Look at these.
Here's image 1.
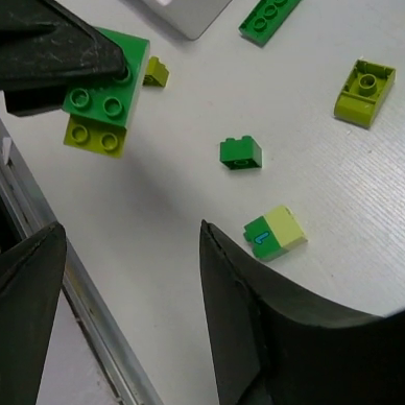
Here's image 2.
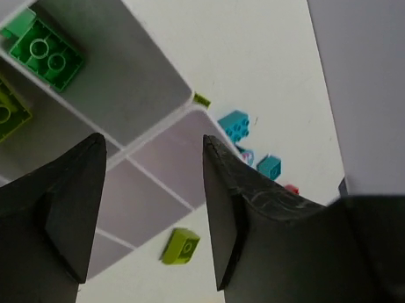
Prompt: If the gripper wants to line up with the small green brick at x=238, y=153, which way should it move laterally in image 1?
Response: Right

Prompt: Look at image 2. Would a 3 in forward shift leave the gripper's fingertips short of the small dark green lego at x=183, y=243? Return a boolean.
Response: False

